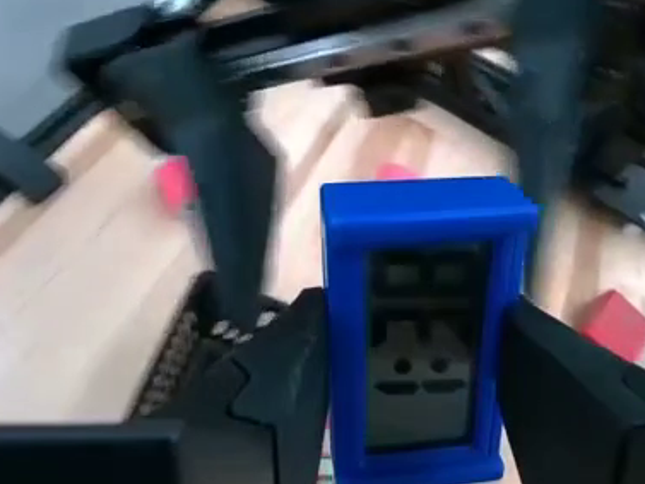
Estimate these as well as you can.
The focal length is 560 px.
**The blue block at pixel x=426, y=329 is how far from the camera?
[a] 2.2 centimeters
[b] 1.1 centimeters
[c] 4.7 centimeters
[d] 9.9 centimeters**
d

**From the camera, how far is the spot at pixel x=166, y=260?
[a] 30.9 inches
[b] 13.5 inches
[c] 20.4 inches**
b

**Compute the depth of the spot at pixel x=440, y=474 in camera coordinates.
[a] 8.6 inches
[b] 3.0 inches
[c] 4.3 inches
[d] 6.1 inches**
c

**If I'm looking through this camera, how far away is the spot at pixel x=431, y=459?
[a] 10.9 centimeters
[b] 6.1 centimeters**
a

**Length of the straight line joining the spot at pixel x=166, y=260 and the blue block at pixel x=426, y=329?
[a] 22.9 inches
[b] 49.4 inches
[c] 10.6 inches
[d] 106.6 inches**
c

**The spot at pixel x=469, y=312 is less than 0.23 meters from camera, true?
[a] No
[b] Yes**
b

